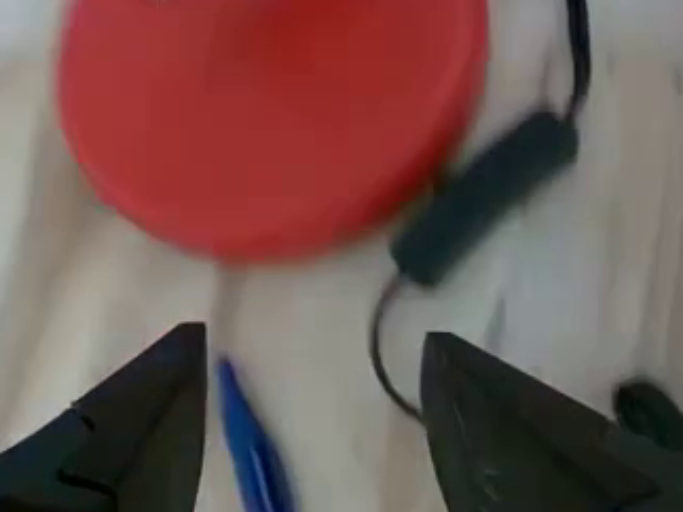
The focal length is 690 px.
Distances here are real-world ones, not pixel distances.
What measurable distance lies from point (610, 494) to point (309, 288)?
168mm

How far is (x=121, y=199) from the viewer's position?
215mm

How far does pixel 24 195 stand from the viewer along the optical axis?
25.9cm

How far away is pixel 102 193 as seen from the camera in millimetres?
217

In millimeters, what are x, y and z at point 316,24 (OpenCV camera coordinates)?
(-8, -72, 212)

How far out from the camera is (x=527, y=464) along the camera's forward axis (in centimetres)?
7.5

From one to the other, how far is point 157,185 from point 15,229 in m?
0.084

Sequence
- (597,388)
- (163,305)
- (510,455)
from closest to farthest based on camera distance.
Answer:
(510,455)
(597,388)
(163,305)

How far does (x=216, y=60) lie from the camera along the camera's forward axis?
8.47 inches

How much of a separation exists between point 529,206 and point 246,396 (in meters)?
0.108

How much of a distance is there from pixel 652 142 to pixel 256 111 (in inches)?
4.66

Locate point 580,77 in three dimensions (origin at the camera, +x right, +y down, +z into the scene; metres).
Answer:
(0.073, -0.055, 0.221)

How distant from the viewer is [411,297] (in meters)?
0.221

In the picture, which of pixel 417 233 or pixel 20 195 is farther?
pixel 20 195

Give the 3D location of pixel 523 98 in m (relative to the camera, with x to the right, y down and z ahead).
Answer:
(0.057, -0.050, 0.226)

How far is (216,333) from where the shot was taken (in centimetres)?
23.1

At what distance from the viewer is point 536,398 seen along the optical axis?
3.31 inches

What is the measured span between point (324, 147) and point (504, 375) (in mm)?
126

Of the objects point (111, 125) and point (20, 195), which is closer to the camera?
point (111, 125)

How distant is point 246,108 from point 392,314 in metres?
0.079

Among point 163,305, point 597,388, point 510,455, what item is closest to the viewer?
point 510,455

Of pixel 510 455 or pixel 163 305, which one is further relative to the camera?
pixel 163 305

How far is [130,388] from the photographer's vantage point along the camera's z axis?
0.081m
